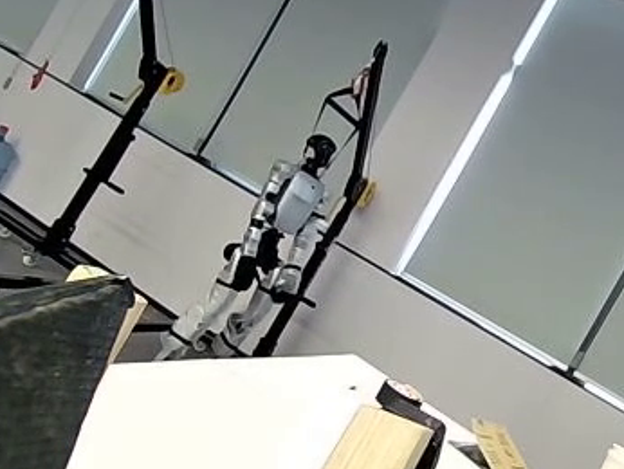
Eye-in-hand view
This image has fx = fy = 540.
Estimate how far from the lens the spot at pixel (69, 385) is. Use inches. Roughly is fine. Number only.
3
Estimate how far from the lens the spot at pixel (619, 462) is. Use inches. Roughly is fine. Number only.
39
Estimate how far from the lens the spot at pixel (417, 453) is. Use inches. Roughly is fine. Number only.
10
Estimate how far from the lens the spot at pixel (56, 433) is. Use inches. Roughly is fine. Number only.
3
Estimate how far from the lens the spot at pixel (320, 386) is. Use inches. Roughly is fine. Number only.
42
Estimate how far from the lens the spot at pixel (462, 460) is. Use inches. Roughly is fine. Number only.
41
